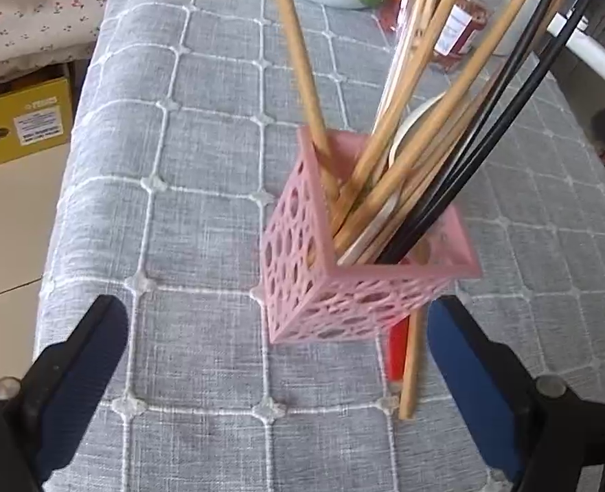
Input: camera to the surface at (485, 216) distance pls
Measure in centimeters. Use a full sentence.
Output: The range from the camera to the surface at (485, 216) is 33.9 centimetres.
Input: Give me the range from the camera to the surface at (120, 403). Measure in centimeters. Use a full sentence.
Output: Relative to the camera, the surface at (120, 403) sits at a depth of 18.9 centimetres.
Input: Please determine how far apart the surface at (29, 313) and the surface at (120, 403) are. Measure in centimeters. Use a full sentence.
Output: The distance from the surface at (29, 313) to the surface at (120, 403) is 38.6 centimetres.
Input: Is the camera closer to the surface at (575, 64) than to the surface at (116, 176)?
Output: No.
